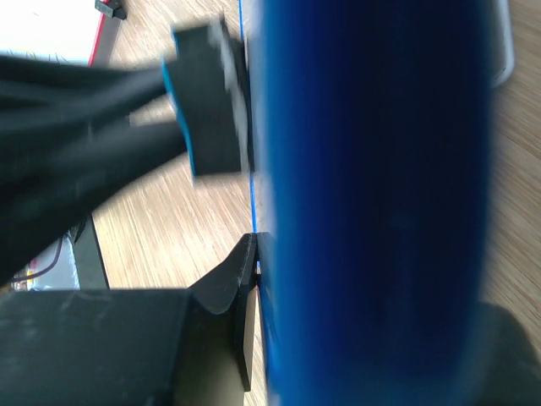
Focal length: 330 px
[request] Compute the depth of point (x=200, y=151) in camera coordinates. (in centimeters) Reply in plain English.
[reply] The depth of point (x=200, y=151) is 8.8 centimeters.
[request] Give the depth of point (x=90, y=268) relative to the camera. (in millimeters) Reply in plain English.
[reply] Looking through the camera, point (x=90, y=268) is about 539 millimeters away.
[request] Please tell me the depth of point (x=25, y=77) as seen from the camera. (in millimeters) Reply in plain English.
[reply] The distance between the lens and point (x=25, y=77) is 109 millimeters.
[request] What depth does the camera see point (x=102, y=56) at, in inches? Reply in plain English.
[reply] In camera coordinates, point (x=102, y=56) has a depth of 21.4 inches.
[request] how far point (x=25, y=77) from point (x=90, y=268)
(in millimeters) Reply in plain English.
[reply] The 3D distance between point (x=25, y=77) and point (x=90, y=268) comes to 504 millimeters.
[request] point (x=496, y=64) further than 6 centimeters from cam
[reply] yes
